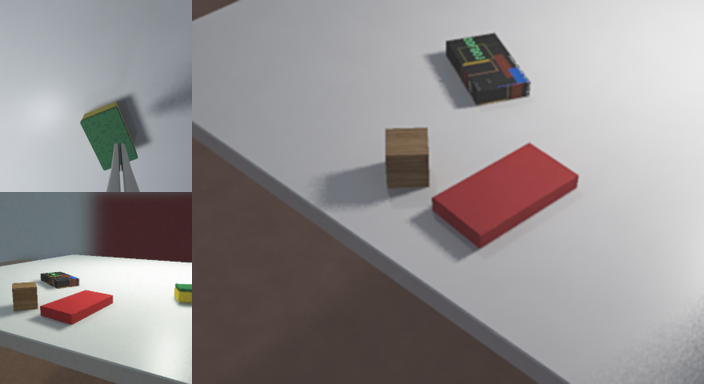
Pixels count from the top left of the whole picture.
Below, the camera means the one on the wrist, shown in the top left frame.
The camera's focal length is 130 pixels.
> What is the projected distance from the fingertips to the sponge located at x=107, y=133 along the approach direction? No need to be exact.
3 centimeters
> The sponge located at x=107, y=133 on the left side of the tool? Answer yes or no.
yes
